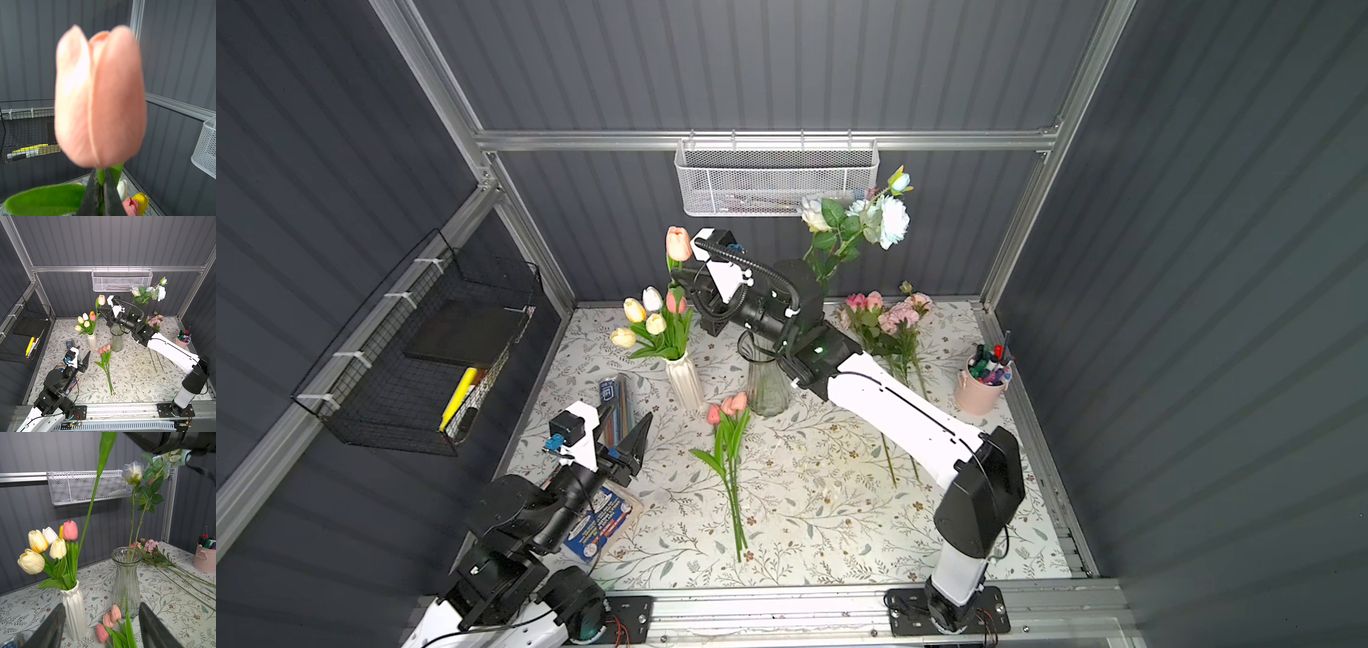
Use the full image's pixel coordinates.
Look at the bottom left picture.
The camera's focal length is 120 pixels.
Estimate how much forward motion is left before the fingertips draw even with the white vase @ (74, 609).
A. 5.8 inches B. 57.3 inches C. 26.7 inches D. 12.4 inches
A. 5.8 inches

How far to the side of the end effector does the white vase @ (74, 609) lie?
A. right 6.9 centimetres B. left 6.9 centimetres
B. left 6.9 centimetres

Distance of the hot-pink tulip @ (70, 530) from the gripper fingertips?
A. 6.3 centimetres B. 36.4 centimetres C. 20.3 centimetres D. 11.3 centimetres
C. 20.3 centimetres

